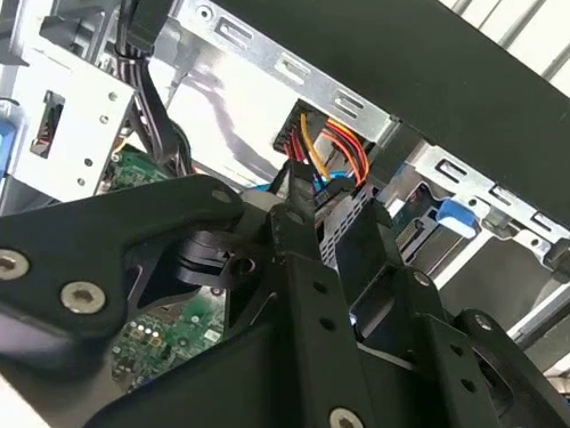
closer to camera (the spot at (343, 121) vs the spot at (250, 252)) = spot at (250, 252)
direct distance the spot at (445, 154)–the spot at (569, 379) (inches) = 16.1
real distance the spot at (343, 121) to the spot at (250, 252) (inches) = 2.8
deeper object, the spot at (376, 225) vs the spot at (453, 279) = spot at (453, 279)
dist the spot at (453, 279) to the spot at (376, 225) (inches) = 7.4
